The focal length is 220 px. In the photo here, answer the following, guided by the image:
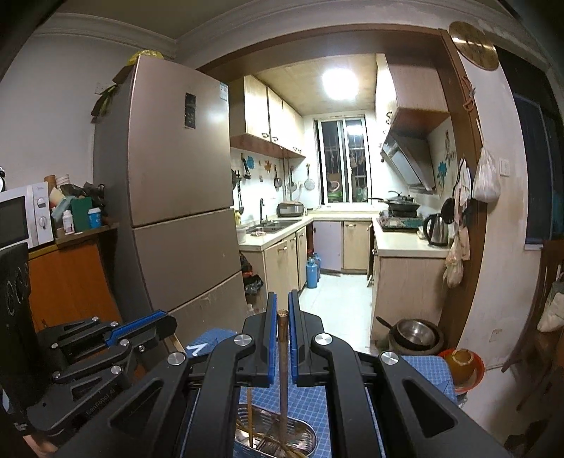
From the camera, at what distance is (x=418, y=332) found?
1102 mm

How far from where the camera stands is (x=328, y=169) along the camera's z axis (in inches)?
123.50

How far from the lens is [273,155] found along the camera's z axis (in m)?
2.796

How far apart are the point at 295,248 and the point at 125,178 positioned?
5.797ft

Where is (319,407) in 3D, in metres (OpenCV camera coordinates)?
(0.084, 0.362, 0.363)

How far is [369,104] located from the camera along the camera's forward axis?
2.324m

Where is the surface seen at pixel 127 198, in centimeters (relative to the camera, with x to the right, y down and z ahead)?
(-53.2, -14.4, 60.5)

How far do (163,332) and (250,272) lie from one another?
148.5 cm

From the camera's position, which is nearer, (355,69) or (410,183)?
(355,69)

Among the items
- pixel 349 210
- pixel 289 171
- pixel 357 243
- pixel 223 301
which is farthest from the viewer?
pixel 289 171

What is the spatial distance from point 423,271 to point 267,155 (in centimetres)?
230.7

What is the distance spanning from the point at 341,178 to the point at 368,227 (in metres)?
0.971

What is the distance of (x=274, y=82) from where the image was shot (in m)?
1.813

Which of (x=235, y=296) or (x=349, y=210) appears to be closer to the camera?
(x=235, y=296)

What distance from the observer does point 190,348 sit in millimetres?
584

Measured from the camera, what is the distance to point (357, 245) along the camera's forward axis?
8.677 feet

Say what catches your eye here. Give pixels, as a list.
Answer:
- holder (275, 437)

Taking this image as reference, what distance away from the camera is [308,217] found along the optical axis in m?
2.798
